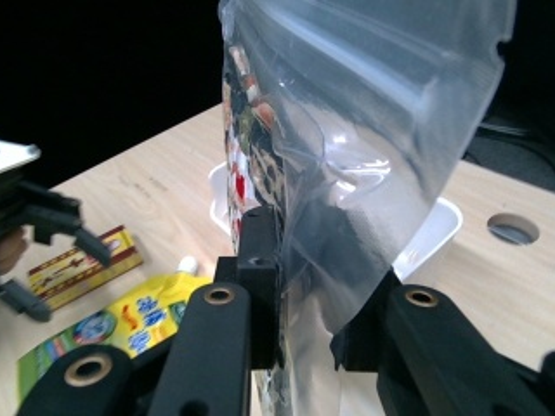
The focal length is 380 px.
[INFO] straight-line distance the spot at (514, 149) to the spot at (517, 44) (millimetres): 423
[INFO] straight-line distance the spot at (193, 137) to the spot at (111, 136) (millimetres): 661
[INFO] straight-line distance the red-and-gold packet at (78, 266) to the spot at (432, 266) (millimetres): 376
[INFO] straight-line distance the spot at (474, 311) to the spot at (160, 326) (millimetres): 296
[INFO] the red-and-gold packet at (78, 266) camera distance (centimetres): 42.6
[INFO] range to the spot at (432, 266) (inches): 12.9
